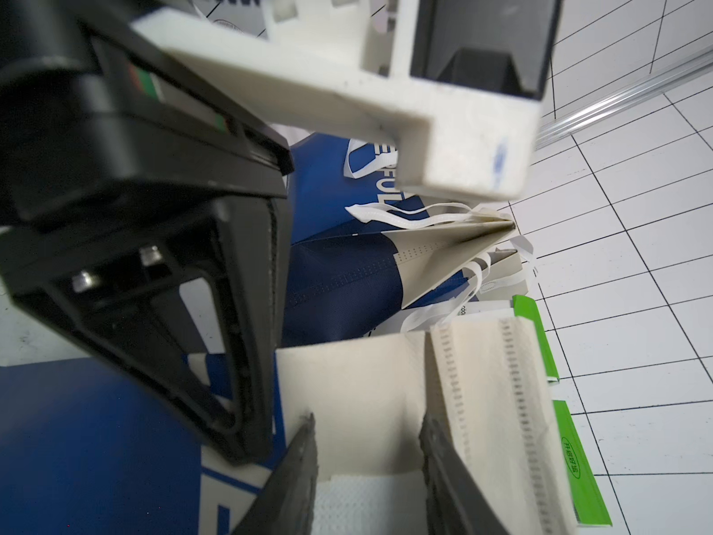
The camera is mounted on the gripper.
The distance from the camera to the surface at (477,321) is 10.6 centimeters.
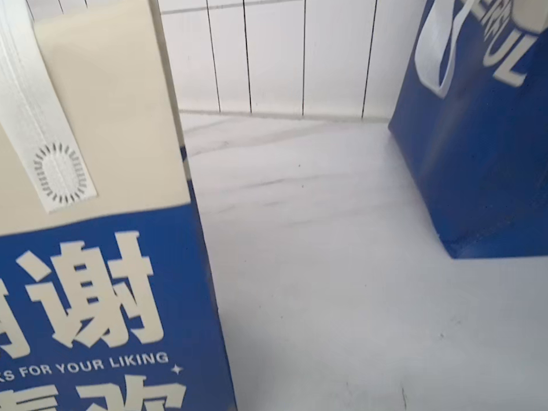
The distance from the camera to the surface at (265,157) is 52.2 centimeters.
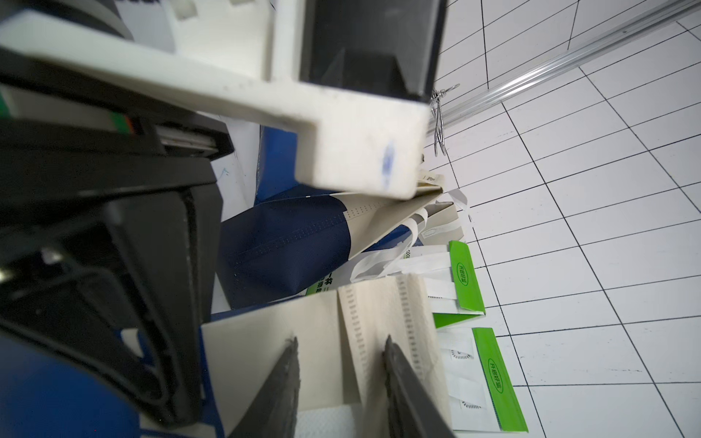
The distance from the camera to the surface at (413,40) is 5.5 centimeters.
